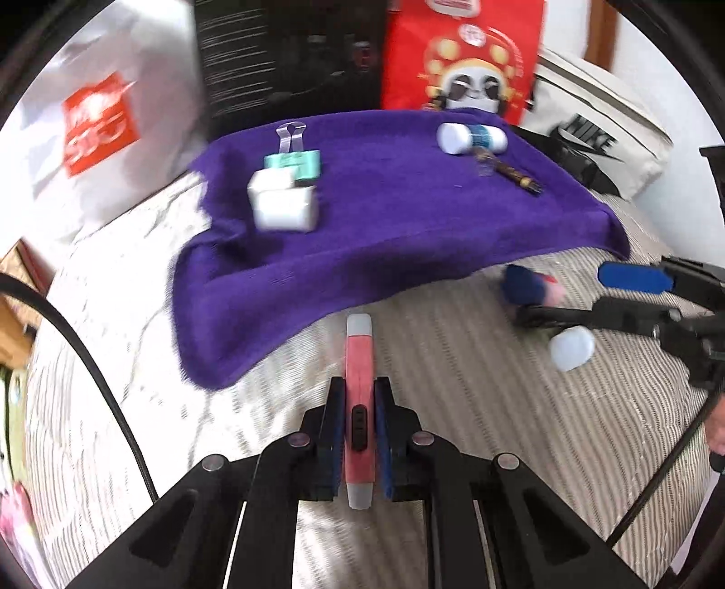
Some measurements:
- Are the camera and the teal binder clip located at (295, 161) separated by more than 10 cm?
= Yes.
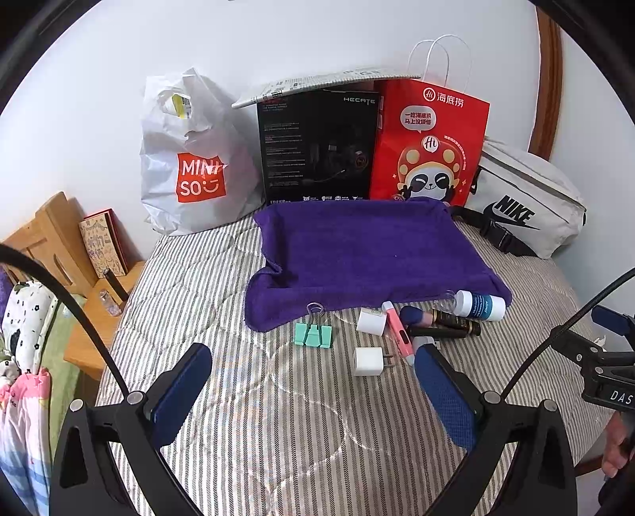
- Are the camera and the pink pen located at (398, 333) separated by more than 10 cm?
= Yes.
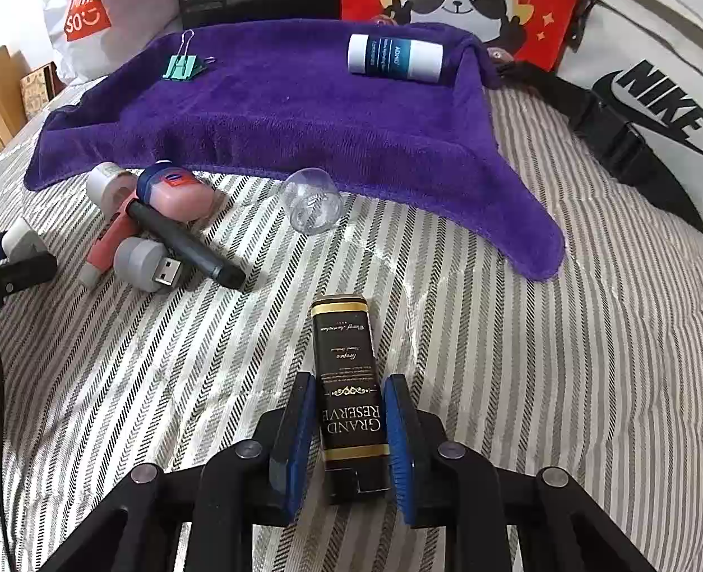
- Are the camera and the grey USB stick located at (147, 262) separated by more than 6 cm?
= Yes.
